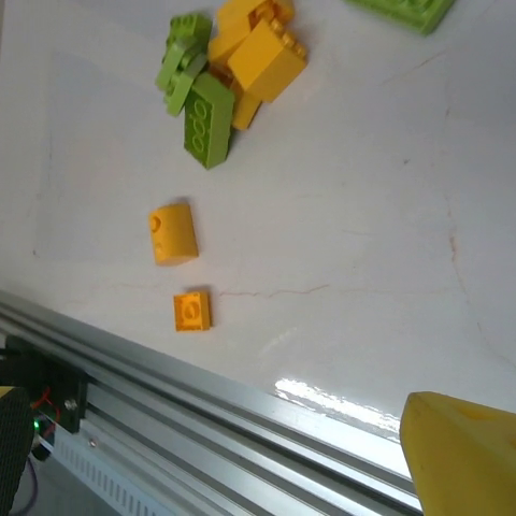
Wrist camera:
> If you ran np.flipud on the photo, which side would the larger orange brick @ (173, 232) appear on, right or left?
left
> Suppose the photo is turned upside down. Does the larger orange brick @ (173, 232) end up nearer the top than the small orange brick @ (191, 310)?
no
